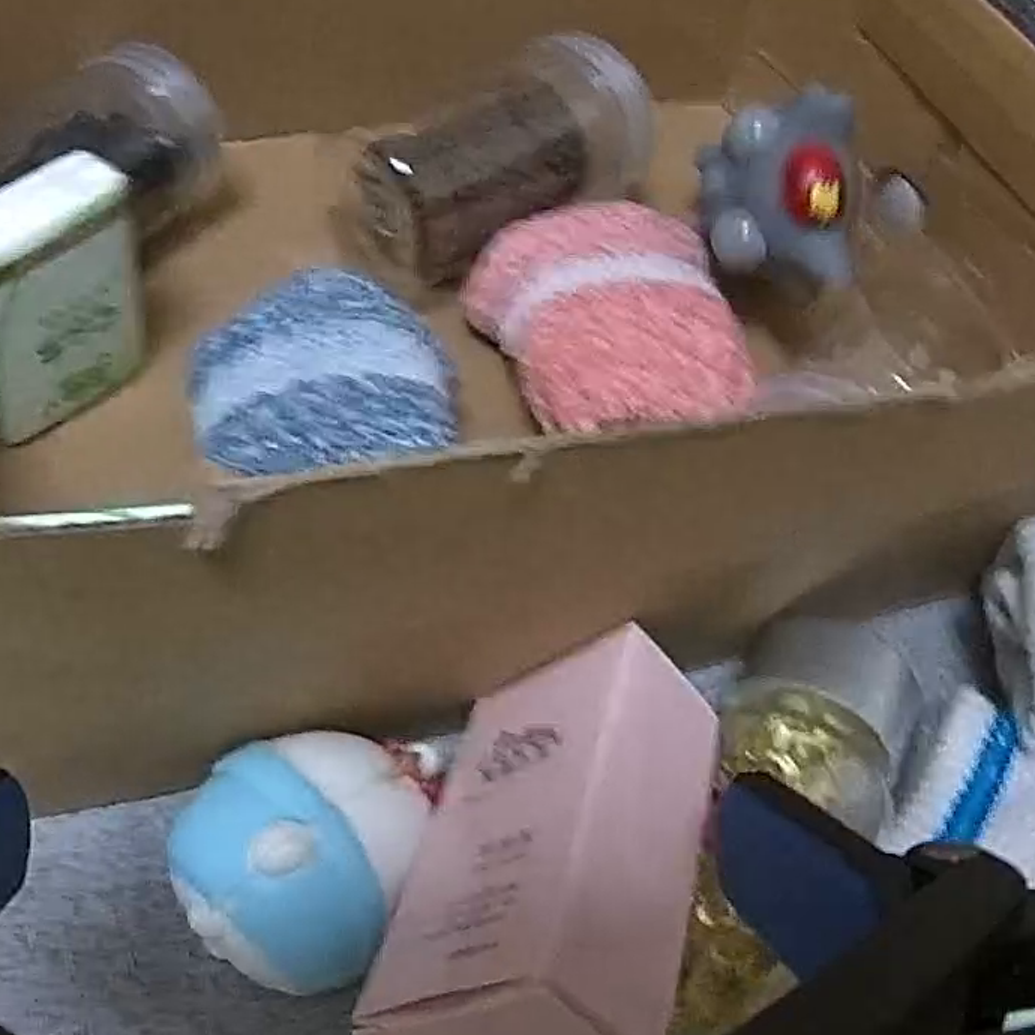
In physical terms, which is narrower: the blue-and-white egg toy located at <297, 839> or the cardboard box located at <81, 609>?
blue-and-white egg toy
To get the blue-and-white egg toy over to the pink box located at <539, 921>, would it have to go right or left in the image?
right
Getting the blue-and-white egg toy to the cardboard box located at <81, 609> means moving it which way on screen, right or left?
left
In the image, to move the cardboard box located at <81, 609> to the pink box located at <539, 921>, is the direction down or up?
down
In the image, should the cardboard box located at <81, 609> move up or down to reach the blue-and-white egg toy?
down
